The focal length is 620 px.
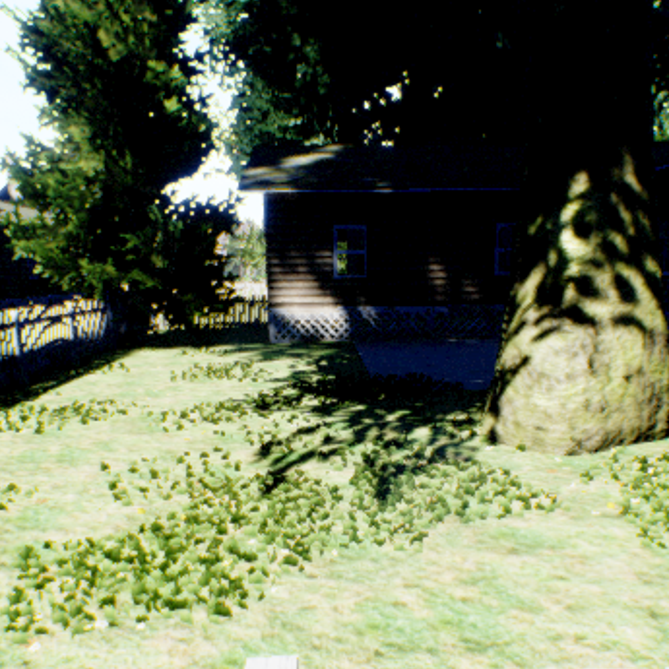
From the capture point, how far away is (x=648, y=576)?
427cm

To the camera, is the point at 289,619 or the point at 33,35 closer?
the point at 289,619

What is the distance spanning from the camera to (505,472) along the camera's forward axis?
21.5ft

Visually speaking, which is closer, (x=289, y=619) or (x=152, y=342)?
(x=289, y=619)

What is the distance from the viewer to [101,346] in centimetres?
1777

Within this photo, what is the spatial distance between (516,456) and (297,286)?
42.8 feet

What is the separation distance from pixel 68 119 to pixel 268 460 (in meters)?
13.7

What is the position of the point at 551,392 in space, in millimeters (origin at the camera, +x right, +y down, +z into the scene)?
(2602, 734, 7361)

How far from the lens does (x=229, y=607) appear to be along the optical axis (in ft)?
12.6

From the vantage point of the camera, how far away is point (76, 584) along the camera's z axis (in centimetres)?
424

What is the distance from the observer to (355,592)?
4.13 m

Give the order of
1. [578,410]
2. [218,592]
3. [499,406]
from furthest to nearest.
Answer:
1. [499,406]
2. [578,410]
3. [218,592]

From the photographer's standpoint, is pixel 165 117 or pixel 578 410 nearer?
pixel 578 410

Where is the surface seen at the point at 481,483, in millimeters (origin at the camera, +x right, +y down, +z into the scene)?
(1495, 1536, 6121)

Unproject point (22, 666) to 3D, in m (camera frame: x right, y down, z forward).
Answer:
(-1.79, 1.91, 3.37)

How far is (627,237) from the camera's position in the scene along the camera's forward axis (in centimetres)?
777

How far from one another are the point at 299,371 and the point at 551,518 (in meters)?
9.00

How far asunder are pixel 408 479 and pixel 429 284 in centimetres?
1375

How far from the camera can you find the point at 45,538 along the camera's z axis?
5138 millimetres

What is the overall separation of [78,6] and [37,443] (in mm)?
13909

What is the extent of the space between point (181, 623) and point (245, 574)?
0.64 m

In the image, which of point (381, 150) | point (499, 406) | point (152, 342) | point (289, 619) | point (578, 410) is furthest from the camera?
point (381, 150)

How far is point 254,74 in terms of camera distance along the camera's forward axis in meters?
49.3
